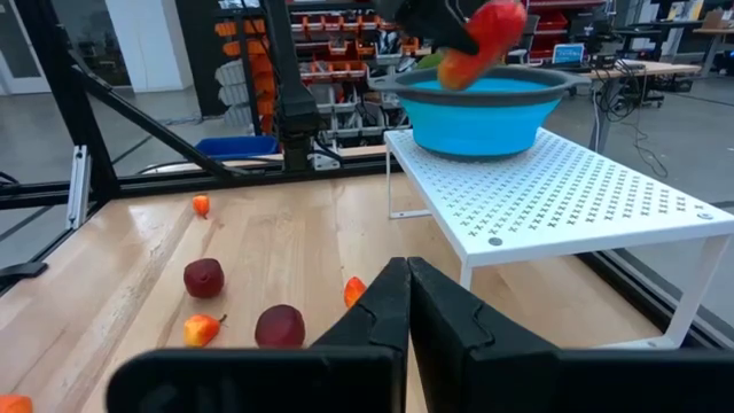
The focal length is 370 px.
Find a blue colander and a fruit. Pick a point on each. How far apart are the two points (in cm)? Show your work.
Blue colander: pixel (479, 121), depth ~ 36.6 cm
Fruit: pixel (281, 327), depth ~ 34.1 cm
Gap in the image plane ~ 27.3 cm
Depth gap = 36.6 - 34.1 = 2.5 cm
Straight-line distance = sqrt(gap in the image plane**2 + depth gap**2) = sqrt(27.3**2 + 2.5**2) = 27.4 cm
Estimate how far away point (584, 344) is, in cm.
35.2
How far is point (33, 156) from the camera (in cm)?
327.0
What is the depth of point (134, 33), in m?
4.52
